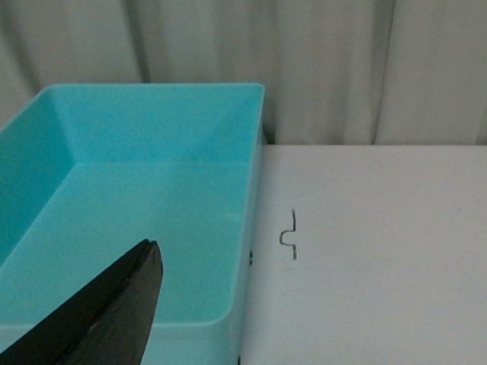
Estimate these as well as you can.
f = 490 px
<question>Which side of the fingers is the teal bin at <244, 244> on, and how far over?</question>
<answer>About 0.05 m left.</answer>
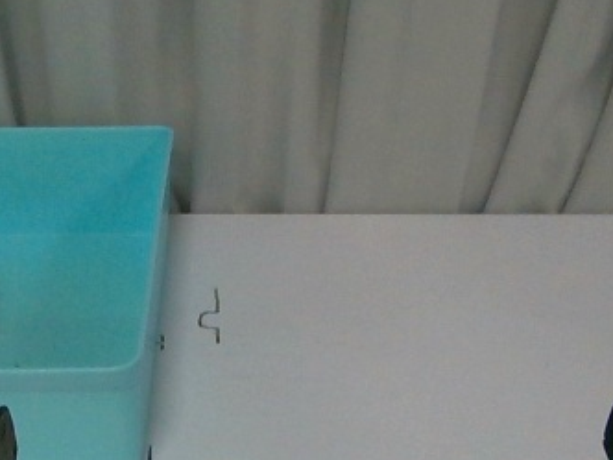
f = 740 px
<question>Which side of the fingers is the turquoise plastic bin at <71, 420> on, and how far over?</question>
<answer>About 0.09 m left.</answer>
